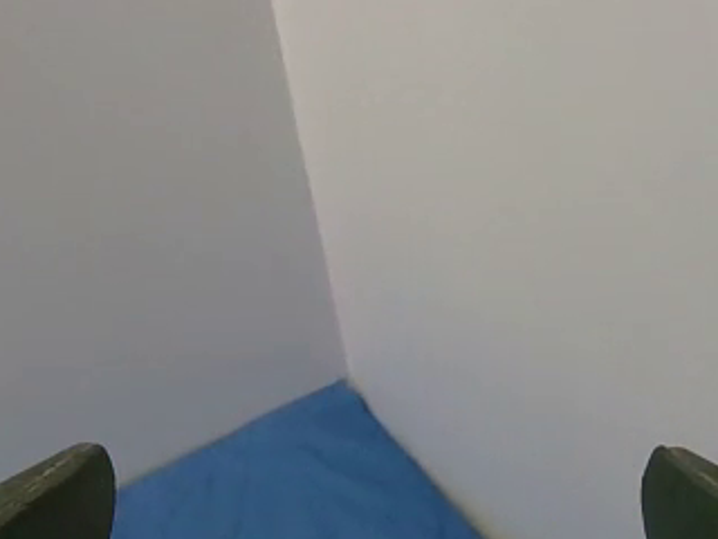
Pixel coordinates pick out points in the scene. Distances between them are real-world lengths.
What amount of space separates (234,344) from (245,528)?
7.03 inches

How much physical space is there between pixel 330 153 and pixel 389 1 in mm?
203

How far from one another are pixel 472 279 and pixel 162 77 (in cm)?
29.9

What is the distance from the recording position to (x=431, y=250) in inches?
24.77

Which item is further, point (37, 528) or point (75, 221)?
point (75, 221)

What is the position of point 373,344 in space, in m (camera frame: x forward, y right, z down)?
(0.830, 0.014, 0.071)

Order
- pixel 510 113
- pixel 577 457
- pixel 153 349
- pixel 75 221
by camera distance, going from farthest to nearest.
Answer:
1. pixel 153 349
2. pixel 75 221
3. pixel 577 457
4. pixel 510 113

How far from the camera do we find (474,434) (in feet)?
2.272

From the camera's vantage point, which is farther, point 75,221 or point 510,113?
point 75,221

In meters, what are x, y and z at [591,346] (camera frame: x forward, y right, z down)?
(0.489, 0.130, 0.043)

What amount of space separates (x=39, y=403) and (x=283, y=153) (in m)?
0.318

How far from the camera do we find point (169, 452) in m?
0.903

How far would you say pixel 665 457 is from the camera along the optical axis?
133 millimetres

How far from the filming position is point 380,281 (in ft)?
2.449

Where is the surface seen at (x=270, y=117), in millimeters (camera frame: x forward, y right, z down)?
(763, -75, -127)

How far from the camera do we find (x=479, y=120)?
50.4 centimetres

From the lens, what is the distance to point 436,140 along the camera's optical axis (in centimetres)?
56.1

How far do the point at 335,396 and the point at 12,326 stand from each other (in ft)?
1.085

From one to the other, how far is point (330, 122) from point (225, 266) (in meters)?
0.189

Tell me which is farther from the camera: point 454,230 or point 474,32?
point 454,230

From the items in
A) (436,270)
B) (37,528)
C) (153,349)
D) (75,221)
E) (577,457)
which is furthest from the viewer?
(153,349)

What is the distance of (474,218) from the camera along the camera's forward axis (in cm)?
55.5

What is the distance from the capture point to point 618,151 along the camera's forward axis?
1.335 ft
